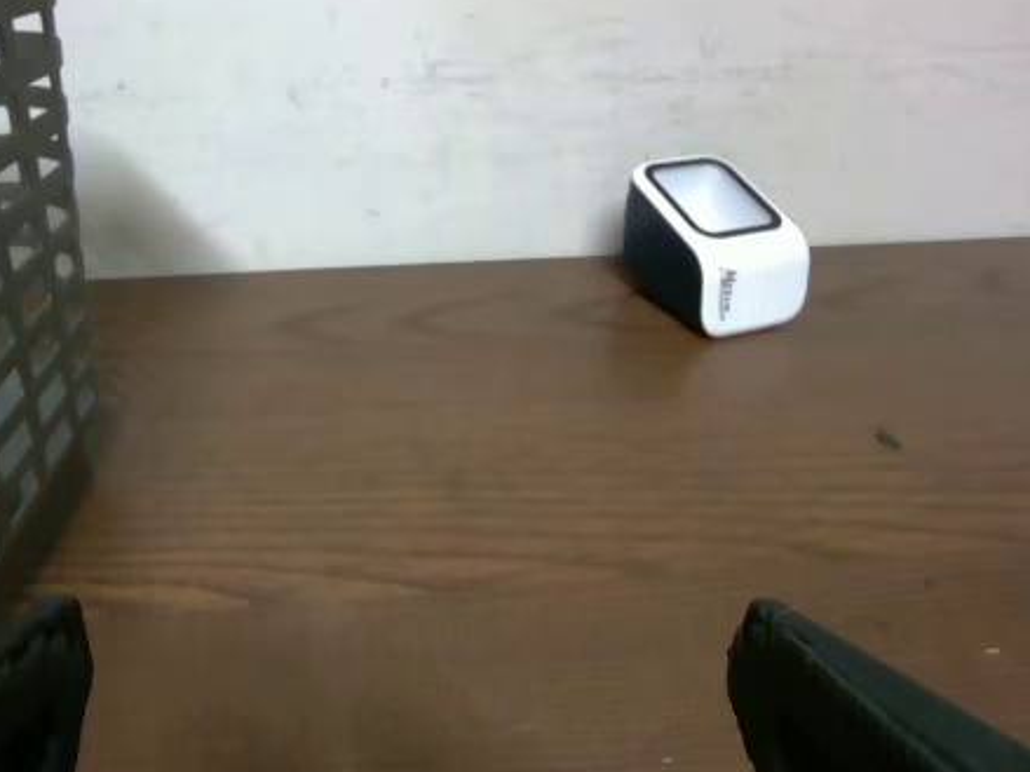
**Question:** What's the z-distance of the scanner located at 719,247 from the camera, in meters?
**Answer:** Maybe 0.482 meters.

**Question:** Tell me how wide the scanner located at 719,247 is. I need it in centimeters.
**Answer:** I'd say 12.4 centimeters.

